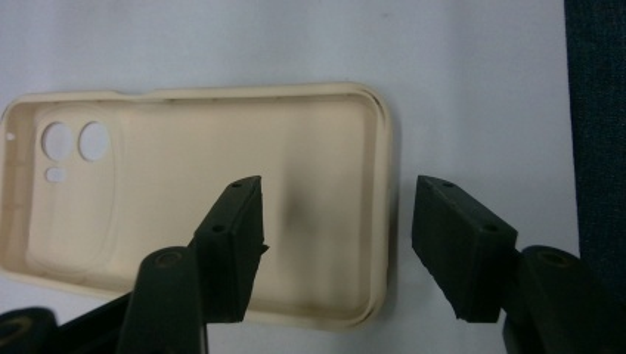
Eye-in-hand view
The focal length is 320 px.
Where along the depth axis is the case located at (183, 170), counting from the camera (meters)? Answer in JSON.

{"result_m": 0.135}

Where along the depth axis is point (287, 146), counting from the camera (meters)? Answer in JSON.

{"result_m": 0.124}

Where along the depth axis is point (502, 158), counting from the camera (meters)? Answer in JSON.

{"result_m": 0.106}

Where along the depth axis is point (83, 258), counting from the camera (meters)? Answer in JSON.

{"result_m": 0.148}

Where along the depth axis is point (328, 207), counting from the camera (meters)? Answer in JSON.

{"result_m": 0.120}

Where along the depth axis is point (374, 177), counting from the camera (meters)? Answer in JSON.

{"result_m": 0.115}

